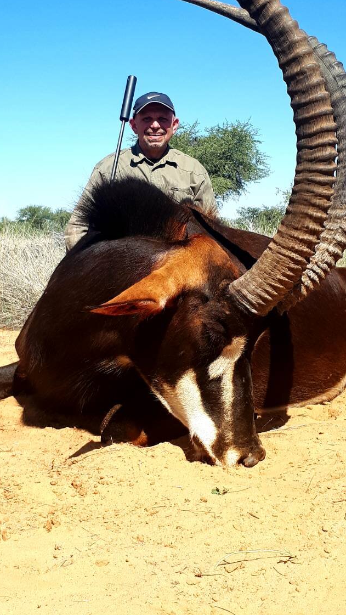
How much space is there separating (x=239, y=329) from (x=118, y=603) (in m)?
1.44

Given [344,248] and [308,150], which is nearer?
[308,150]

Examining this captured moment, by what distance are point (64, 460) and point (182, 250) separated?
1.28m

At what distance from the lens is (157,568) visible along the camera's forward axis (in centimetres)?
254

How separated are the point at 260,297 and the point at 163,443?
990 millimetres

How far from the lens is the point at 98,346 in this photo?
11.9 feet

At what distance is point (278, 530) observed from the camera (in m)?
2.74

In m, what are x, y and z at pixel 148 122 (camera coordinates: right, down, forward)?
(-0.24, -1.80, 6.36)

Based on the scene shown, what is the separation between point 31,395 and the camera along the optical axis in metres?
4.44

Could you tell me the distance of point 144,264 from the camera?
361 centimetres

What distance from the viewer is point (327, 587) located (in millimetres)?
2376

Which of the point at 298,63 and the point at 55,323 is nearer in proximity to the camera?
the point at 298,63

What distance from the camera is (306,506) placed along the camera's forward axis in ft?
9.67

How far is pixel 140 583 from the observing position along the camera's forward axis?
2443 millimetres

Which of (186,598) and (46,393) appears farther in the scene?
(46,393)

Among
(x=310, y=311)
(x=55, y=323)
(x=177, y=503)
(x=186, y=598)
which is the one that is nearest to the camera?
(x=186, y=598)

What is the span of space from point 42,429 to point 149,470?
112 cm

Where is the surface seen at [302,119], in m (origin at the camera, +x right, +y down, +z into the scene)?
(0.63, -0.92, 3.18)

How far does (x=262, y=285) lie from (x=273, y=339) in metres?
1.46

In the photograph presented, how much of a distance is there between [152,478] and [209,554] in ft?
2.16

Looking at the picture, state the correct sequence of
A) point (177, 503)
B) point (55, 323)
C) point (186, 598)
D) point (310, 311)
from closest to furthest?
1. point (186, 598)
2. point (177, 503)
3. point (55, 323)
4. point (310, 311)

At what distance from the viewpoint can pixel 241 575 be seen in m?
2.45

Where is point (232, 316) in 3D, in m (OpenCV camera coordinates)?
(0.30, 0.04, 3.33)
